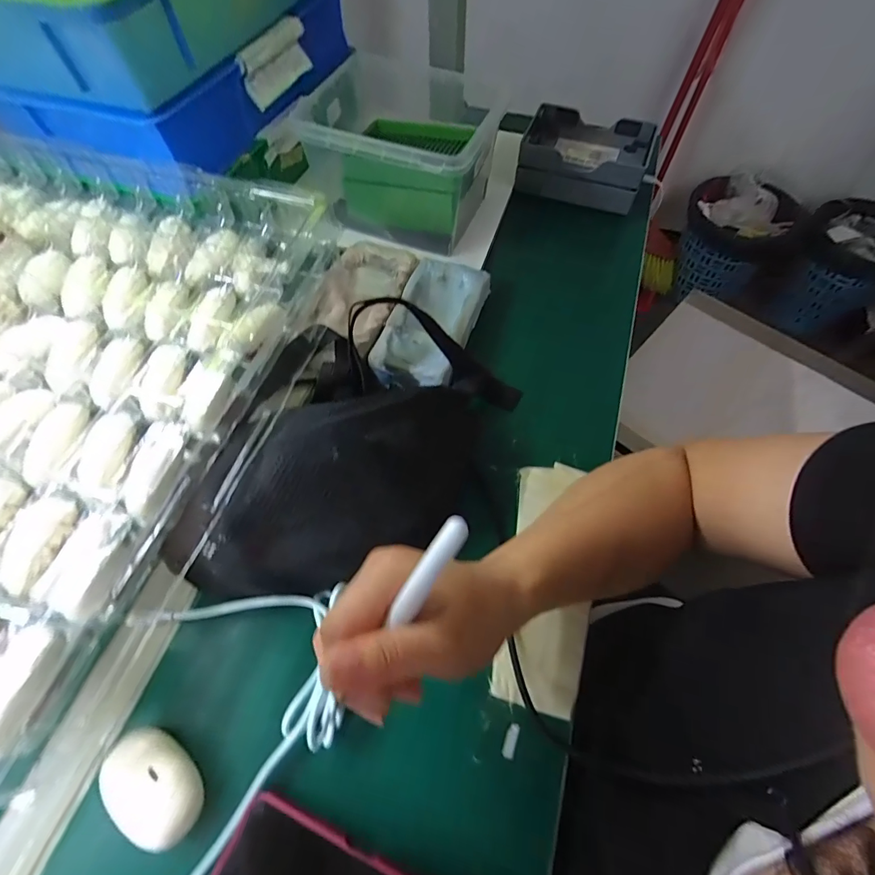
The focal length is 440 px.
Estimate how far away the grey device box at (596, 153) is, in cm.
56.5
